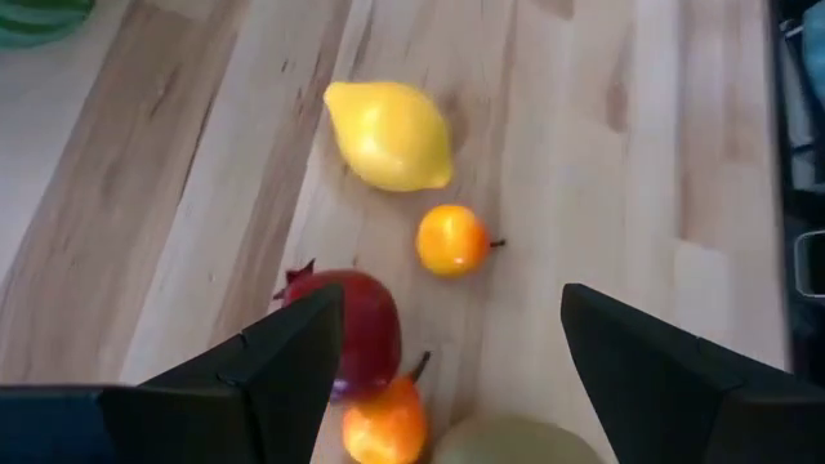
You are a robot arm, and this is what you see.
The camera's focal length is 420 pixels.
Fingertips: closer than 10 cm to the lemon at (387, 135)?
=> Yes
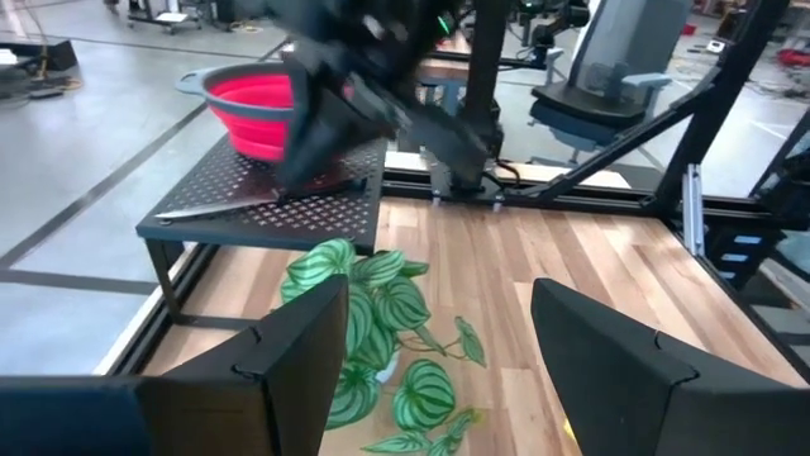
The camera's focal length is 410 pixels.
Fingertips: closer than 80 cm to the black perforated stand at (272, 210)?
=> Yes
